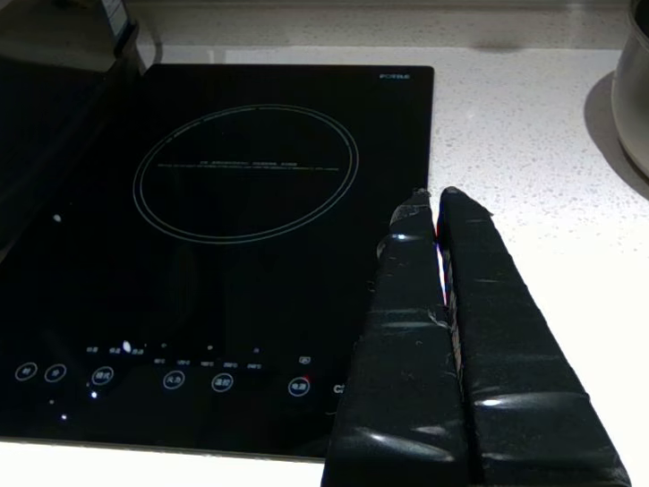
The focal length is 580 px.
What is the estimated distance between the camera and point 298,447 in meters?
0.333

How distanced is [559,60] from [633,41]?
6.84 inches

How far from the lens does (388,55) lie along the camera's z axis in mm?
636

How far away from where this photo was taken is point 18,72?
43.5 cm

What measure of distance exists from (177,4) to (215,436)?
1.733 ft

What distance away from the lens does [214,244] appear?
17.92 inches

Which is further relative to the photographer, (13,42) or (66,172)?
(66,172)

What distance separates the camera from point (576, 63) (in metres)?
0.594

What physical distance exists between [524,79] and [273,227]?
12.57 inches

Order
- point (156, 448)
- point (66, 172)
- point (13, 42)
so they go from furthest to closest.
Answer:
point (66, 172), point (13, 42), point (156, 448)

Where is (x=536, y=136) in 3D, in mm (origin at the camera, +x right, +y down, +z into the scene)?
(197, -99, 513)

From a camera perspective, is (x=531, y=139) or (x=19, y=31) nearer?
(x=19, y=31)

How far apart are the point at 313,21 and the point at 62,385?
46.7 centimetres

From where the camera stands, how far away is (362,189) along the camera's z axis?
0.482 m

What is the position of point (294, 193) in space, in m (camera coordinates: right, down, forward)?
(-0.023, -0.041, 0.487)

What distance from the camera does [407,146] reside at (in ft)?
1.699

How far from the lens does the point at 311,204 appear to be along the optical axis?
1.562ft

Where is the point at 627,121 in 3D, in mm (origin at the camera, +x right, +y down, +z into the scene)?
(249, -100, 446)

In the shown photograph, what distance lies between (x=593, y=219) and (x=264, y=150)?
0.958 feet

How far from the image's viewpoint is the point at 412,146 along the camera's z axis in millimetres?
517

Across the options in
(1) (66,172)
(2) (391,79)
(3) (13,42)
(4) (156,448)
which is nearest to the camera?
(4) (156,448)

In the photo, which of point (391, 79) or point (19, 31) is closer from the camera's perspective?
point (19, 31)
